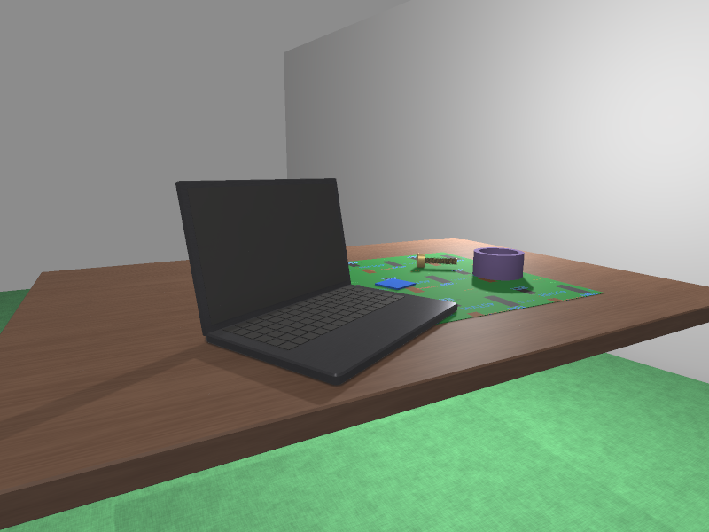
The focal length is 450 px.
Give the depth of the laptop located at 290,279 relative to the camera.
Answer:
66 centimetres.
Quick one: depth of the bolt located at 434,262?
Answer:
97 centimetres.
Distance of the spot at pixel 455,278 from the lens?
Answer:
88 centimetres.
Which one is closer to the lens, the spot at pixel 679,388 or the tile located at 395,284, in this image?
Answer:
The tile located at 395,284.
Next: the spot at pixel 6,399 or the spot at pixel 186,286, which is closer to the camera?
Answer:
The spot at pixel 6,399.
